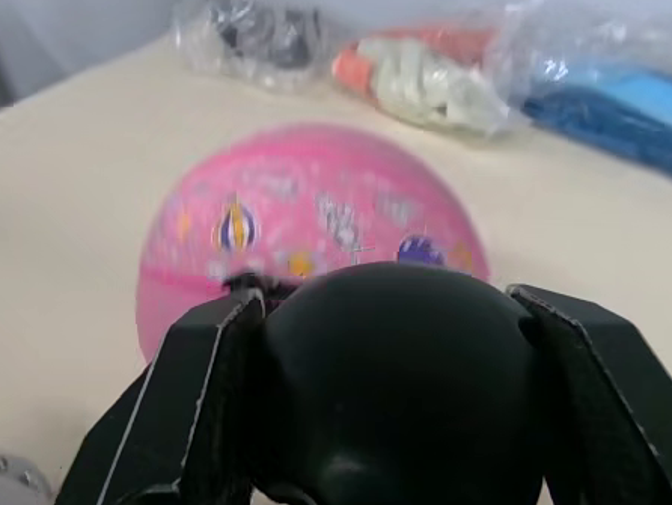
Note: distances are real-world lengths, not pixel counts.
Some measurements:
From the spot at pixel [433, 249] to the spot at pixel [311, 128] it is 8.5 cm.
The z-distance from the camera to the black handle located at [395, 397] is 7.1 cm.
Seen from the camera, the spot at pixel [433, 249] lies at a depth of 26.5 cm.
